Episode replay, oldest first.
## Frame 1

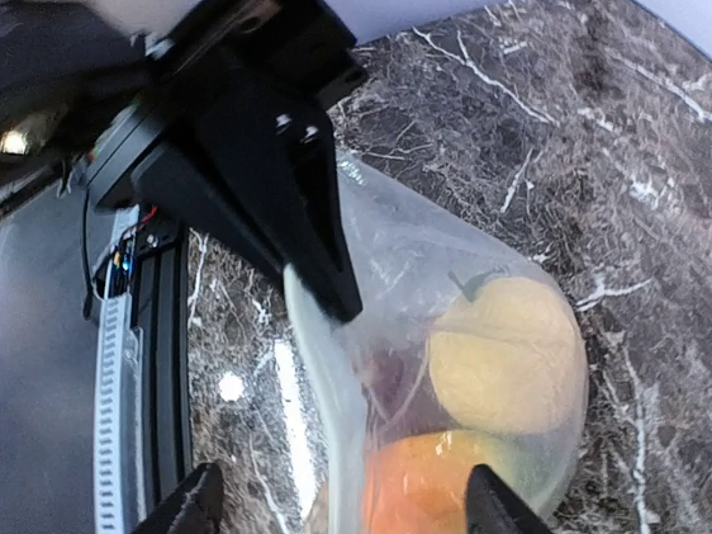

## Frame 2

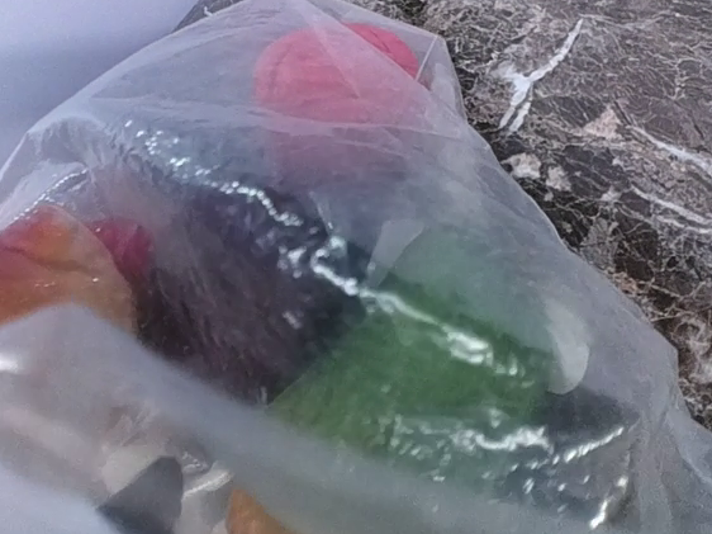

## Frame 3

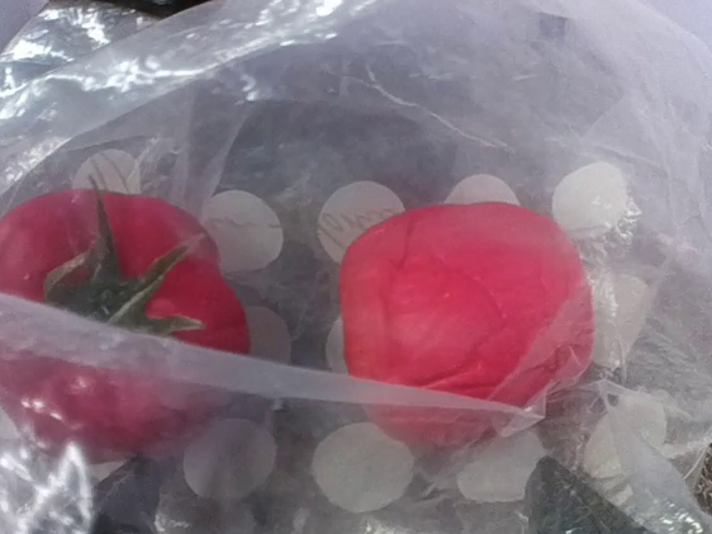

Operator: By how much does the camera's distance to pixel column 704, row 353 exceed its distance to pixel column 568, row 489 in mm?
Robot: 55 millimeters
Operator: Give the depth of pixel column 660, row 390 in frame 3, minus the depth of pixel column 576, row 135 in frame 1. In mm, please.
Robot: -268 millimeters
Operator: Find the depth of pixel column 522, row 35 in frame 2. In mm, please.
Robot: 168 millimeters
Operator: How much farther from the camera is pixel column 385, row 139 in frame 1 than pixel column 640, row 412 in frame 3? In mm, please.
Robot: 342 millimeters
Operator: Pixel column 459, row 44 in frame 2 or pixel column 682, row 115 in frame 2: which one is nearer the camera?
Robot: pixel column 682, row 115 in frame 2
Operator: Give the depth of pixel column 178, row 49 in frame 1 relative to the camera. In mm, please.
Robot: 110 millimeters
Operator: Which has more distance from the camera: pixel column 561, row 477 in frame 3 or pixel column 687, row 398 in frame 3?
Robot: pixel column 687, row 398 in frame 3
